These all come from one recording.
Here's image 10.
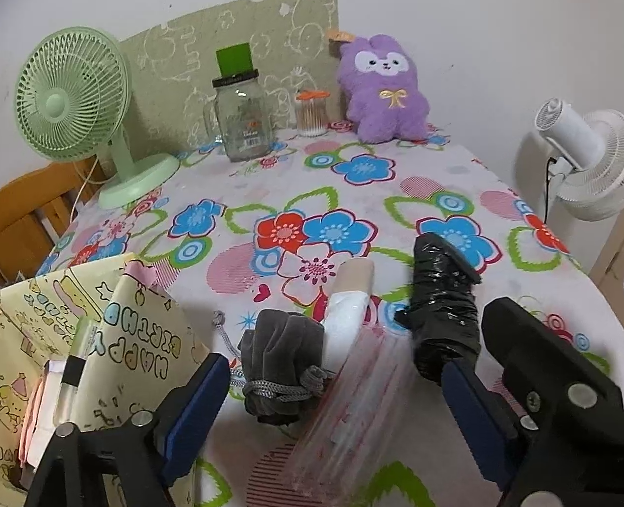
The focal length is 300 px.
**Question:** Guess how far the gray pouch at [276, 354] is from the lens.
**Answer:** approx. 14.3 cm

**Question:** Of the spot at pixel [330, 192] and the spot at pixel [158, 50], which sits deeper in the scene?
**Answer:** the spot at pixel [158, 50]

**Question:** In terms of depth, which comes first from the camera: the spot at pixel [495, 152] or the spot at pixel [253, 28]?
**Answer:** the spot at pixel [253, 28]

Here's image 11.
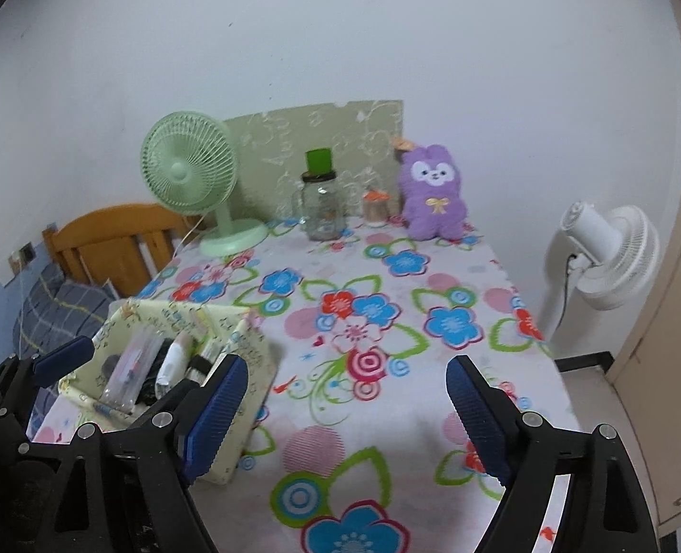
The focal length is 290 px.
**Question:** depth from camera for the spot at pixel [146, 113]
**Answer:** approx. 60.1 cm

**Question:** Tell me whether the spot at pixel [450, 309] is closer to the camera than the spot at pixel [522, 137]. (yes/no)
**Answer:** yes

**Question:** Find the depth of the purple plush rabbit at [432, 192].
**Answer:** approx. 55.1 cm

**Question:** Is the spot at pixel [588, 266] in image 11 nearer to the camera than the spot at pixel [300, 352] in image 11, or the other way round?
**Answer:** the spot at pixel [300, 352] in image 11

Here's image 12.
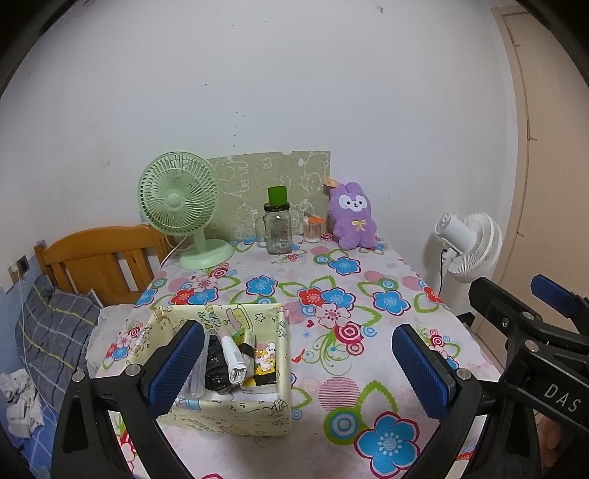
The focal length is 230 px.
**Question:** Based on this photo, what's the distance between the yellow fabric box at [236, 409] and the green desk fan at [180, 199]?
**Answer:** approx. 45.0 cm

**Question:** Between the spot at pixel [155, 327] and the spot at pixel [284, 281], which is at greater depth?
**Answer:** the spot at pixel [284, 281]

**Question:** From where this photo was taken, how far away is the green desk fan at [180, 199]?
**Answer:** approx. 45.9 cm

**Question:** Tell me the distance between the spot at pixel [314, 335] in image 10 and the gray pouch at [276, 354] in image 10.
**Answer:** approx. 2.2 cm

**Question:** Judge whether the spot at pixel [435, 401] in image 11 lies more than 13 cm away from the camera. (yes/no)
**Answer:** yes

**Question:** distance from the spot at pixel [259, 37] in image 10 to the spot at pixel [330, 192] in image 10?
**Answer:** approx. 36.5 cm

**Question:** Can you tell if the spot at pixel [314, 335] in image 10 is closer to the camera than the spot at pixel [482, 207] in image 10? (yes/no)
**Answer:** yes

